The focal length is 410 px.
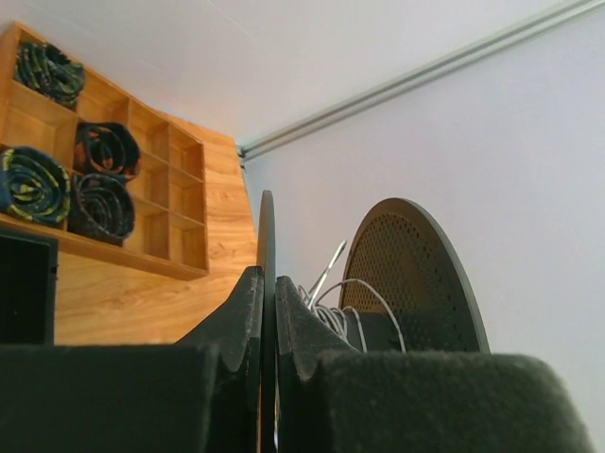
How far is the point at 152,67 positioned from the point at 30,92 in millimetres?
209

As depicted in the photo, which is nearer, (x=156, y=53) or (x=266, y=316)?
(x=266, y=316)

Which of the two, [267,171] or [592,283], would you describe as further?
[267,171]

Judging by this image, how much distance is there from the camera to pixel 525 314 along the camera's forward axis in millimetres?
764

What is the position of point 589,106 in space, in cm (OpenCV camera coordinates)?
(49.7, -21.0, 74.4)

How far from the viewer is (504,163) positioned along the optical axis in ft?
2.610

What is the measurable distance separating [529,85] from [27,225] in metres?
0.845

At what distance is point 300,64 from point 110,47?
1.055 feet

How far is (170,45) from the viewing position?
592 millimetres

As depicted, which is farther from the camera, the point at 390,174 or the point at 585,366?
the point at 390,174

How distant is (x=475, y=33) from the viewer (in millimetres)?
789

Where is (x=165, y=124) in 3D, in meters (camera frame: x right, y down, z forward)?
(-0.234, -0.176, 0.683)

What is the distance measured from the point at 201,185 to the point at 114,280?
0.241 m

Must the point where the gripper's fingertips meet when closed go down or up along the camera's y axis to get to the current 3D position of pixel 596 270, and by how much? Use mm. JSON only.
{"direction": "down", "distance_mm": 55}

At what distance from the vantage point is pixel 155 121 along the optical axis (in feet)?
2.214

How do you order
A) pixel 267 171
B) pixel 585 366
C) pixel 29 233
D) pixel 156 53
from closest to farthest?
pixel 29 233
pixel 156 53
pixel 585 366
pixel 267 171

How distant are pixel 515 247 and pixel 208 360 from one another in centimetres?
84.2

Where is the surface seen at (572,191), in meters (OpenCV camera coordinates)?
(0.470, -0.062, 0.745)

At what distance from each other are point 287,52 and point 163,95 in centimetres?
23.4

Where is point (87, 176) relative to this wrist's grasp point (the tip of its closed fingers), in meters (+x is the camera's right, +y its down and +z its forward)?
(-0.252, -0.082, 0.332)

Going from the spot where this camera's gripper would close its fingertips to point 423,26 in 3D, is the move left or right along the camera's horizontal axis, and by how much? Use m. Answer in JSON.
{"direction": "right", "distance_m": 0.220}

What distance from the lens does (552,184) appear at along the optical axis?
0.759 metres

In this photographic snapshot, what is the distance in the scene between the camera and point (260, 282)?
12.9 cm

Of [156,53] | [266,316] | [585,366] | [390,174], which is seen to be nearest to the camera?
[266,316]

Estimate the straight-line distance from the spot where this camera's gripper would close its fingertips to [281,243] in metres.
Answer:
0.846

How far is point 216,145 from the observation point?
2.923ft

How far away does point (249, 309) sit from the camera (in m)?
0.104
